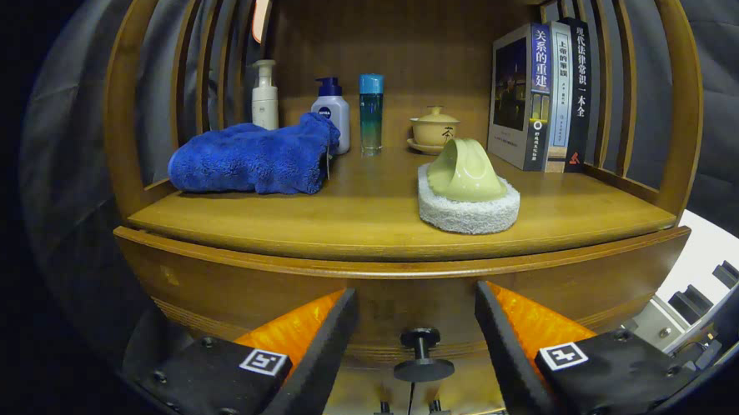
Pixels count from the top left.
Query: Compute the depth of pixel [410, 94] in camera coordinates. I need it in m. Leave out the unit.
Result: 0.451
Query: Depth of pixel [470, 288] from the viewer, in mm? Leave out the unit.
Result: 141
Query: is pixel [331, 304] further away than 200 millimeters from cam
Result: no
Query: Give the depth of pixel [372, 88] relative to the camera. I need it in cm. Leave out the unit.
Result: 38.0
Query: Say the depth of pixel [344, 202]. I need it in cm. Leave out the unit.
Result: 24.0
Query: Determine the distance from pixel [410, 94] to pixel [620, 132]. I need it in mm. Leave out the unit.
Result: 359
